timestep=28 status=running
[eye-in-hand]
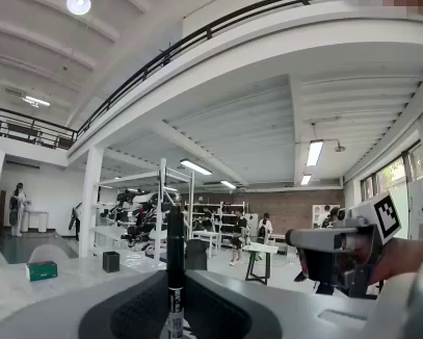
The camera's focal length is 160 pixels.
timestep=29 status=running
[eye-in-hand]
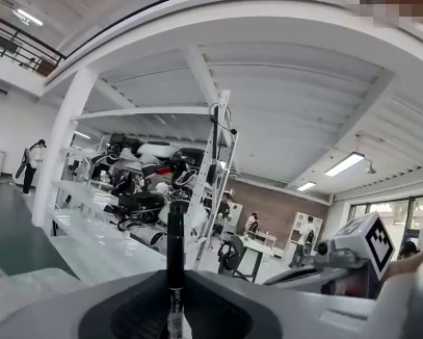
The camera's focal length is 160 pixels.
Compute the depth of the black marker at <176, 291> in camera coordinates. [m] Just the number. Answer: 0.09
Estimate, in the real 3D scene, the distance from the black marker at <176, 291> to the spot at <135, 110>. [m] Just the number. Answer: 1.34
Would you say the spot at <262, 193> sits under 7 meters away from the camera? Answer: Yes.
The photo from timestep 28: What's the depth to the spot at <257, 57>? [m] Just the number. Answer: 1.30
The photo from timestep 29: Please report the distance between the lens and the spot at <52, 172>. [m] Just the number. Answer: 1.43
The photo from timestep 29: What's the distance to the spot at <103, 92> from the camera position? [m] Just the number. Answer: 2.46
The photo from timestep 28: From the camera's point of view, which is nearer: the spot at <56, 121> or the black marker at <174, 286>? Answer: black marker at <174, 286>
